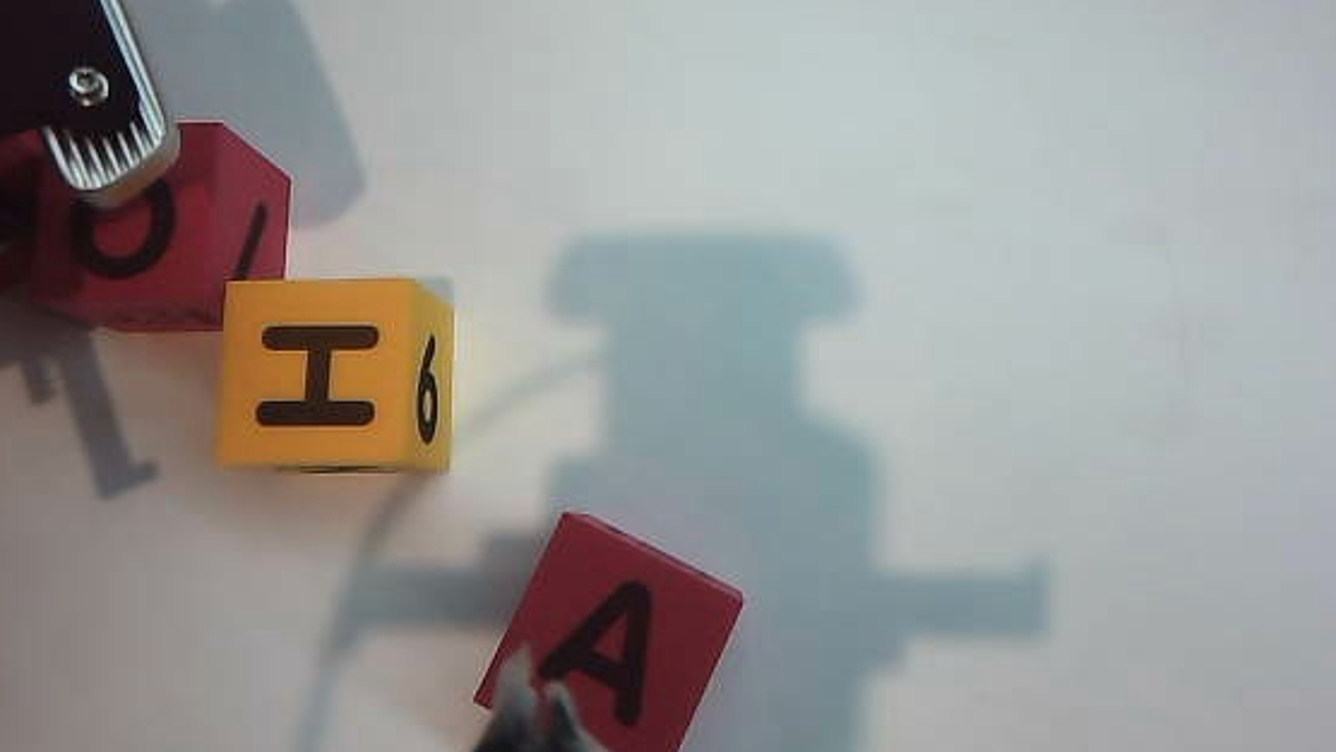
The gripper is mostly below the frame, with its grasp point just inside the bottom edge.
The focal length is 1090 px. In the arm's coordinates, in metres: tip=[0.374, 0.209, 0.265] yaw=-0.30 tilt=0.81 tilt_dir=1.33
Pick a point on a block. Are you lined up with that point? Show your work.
Block: at (623, 649)
Spot straight below the gripper: (653, 636)
Offset right in the image ≈ -0.007 m
Offset up in the image ≈ -0.003 m
Image right, in the arm's axes = (cos(yaw), sin(yaw)) = (cos(-0.30), sin(-0.30)) = (0.955, -0.296)
Image up, in the arm's axes = (-sin(yaw), cos(yaw)) = (0.296, 0.955)
Move = offset right × image right + offset up × image up = -0.007 × (0.955, -0.296) + (-0.003) × (0.296, 0.955) = (-0.008, -0.001) m
Target = tip + move = (0.374, 0.209) + (-0.008, -0.001) = (0.366, 0.208) m
Distance to move = √((-0.008)² + (-0.001)²) = 0.008 m
Lined up (within 0.02 m)? 0.008 < 0.02, so yes
